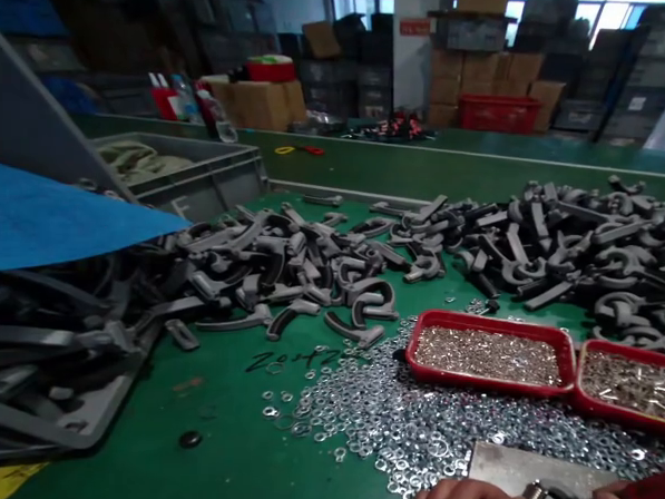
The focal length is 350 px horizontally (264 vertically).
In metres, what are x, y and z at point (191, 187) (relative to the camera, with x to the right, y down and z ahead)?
(-0.288, -0.159, 0.918)

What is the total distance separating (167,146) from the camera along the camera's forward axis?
3.625ft

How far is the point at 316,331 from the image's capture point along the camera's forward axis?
1.699ft

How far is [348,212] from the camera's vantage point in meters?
0.965

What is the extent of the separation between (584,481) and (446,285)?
1.446 feet

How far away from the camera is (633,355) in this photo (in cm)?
32.9

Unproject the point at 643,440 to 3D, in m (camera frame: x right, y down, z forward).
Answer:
(0.336, 0.270, 0.261)

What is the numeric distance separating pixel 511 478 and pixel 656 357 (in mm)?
268

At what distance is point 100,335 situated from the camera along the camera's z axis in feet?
1.268

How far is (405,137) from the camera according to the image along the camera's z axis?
1646 millimetres

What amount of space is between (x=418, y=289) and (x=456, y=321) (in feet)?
0.627

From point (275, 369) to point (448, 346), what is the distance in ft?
0.771

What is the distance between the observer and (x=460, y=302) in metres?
0.557

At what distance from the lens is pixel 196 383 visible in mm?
450

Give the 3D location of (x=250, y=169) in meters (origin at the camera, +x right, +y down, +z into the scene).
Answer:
(-0.190, -0.254, 1.068)

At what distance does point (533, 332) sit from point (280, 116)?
1756 millimetres

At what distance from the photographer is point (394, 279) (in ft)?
2.097

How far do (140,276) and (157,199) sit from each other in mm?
375
